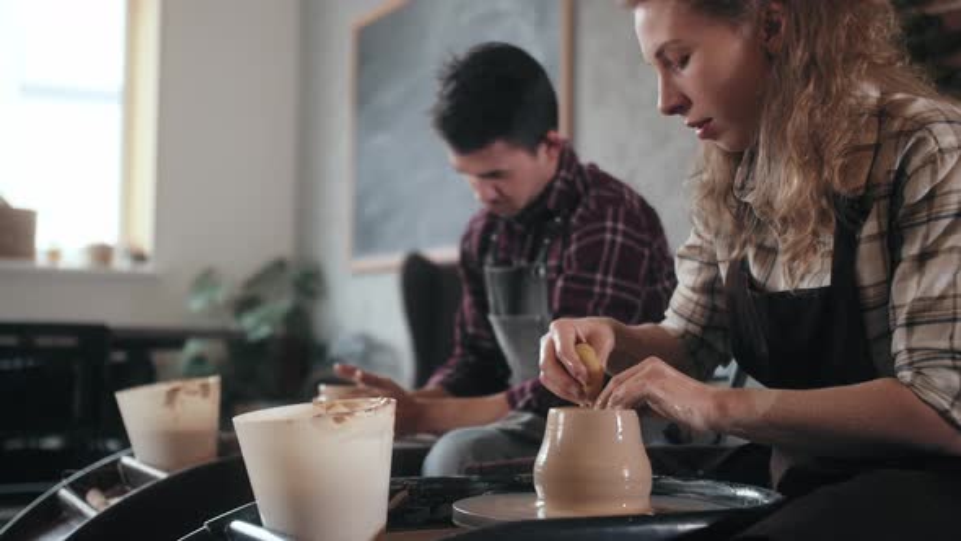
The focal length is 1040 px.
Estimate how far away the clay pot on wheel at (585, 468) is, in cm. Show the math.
Edge pixels: (533, 471), (652, 471)
Actual size ~ 10.1 cm
Size in pixels = 652 - 533 = 119 px
Depth = focal length * actual size / size in pixels = 1040 * 10.1 / 119 = 88.3 cm
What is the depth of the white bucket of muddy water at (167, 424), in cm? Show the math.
Edge pixels: (115, 400), (221, 400)
Actual size ~ 13.8 cm
Size in pixels = 221 - 115 = 106 px
Depth = focal length * actual size / size in pixels = 1040 * 13.8 / 106 = 135.4 cm
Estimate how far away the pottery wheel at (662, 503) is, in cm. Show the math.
Edge pixels: (452, 511), (771, 490)
Actual size ~ 27.5 cm
Size in pixels = sqrt((771 - 452)**2 + (511 - 490)**2) = 320 px
Depth = focal length * actual size / size in pixels = 1040 * 27.5 / 320 = 89.4 cm
